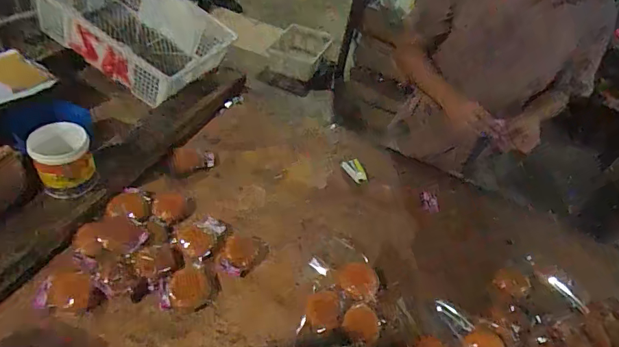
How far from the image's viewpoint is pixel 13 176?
93.6 centimetres

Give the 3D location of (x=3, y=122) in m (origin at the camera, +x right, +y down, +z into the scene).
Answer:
(-0.676, -0.116, 0.998)

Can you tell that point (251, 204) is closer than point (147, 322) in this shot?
No

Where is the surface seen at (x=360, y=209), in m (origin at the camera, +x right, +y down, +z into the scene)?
(0.143, 0.097, 1.161)

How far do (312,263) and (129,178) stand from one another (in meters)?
0.486

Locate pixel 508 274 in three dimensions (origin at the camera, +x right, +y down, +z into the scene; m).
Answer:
(0.538, 0.271, 1.127)

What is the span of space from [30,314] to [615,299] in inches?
54.28

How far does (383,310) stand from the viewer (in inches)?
36.63

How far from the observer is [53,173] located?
0.940 meters

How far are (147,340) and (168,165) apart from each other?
0.411 meters

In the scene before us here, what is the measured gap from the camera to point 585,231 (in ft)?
3.830

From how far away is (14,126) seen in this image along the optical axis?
3.225ft

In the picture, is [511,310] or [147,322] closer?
[147,322]

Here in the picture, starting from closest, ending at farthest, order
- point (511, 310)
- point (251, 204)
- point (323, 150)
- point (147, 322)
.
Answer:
point (147, 322) < point (511, 310) < point (251, 204) < point (323, 150)

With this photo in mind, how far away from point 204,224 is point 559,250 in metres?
0.980

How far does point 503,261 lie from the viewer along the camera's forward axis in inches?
44.43

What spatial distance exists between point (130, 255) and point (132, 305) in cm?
10.9

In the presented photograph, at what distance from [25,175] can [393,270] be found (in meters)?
0.891

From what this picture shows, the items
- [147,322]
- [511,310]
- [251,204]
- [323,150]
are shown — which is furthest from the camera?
[323,150]

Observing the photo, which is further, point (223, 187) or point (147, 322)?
point (223, 187)

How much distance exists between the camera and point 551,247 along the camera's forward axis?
3.865ft

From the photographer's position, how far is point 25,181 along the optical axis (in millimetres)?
944

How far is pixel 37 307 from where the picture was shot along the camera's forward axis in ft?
2.852
